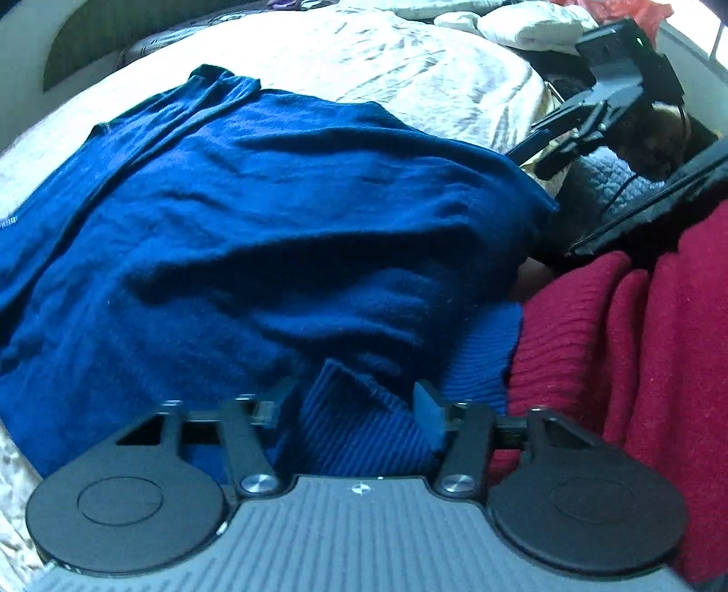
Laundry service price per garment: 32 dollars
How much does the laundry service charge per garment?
32 dollars
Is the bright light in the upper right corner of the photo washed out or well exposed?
Washed out
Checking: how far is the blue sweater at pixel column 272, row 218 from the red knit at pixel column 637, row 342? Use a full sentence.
The segment joining the blue sweater at pixel column 272, row 218 and the red knit at pixel column 637, row 342 has a length of 22.3 centimeters.
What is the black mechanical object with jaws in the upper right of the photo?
A hand-held gripper
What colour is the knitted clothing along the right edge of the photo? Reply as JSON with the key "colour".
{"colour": "red"}
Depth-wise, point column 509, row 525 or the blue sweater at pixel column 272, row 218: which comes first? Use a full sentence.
Between point column 509, row 525 and the blue sweater at pixel column 272, row 218, the one more in the foreground is point column 509, row 525.
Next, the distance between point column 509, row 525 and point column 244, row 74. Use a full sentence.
The actual distance between point column 509, row 525 and point column 244, row 74 is close to 54.3 centimeters.
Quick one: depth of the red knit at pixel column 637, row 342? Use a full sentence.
The camera depth at the red knit at pixel column 637, row 342 is 12.5 centimeters.
